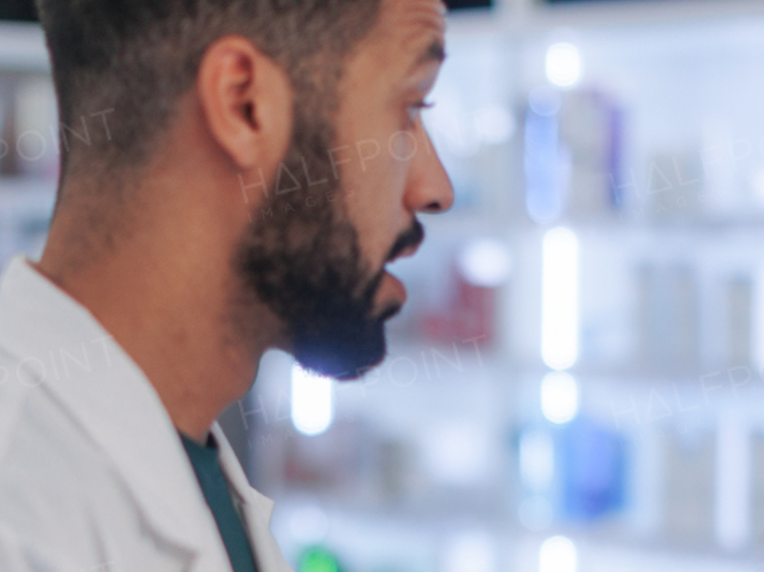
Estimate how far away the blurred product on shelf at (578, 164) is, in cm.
432.4
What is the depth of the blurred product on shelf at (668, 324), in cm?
421.1
